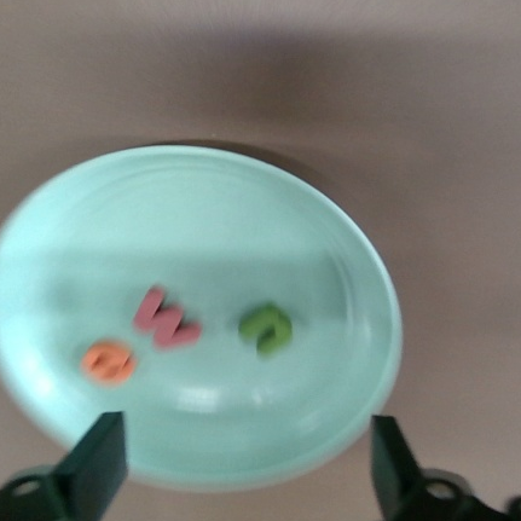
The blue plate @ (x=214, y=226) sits 21.9 cm from the camera.
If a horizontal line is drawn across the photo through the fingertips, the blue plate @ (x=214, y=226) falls above it.
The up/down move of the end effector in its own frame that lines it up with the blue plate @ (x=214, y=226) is 6.8 cm up.
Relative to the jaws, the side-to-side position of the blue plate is 2.1 cm to the left.
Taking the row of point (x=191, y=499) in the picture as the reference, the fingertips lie above it.
